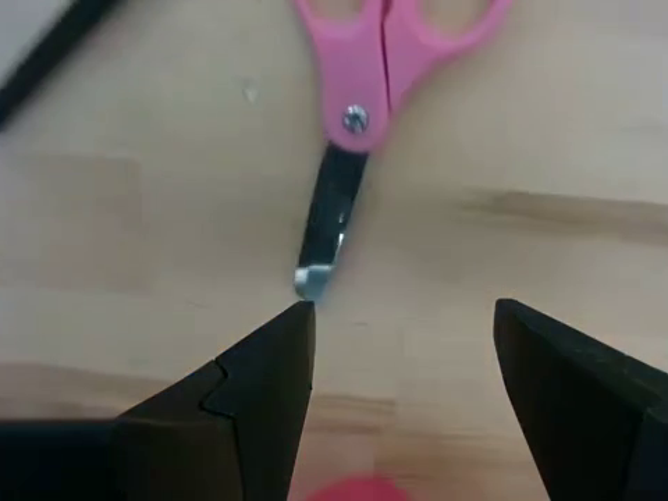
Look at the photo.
Compute the norm of the vector from the surface at (x=80, y=320) to the dark brush at (x=41, y=70). Roughly is fine.
3 in
Please report the distance between the lens and the surface at (x=512, y=373). Roughly is fine.
4 in
Distance of the surface at (x=74, y=298) from the lens? Roughly is fine.
6 in
Give me the range from the camera to the dark brush at (x=41, y=70). Roughly is fine.
5 in
Does the surface at (x=80, y=320) lie beyond 9 in of the camera? Write 1 for yes and 0 for no.
0
What's the as-the-crow-flies distance from the surface at (x=99, y=159) to the surface at (x=74, y=298)? Roughly is fine.
2 in
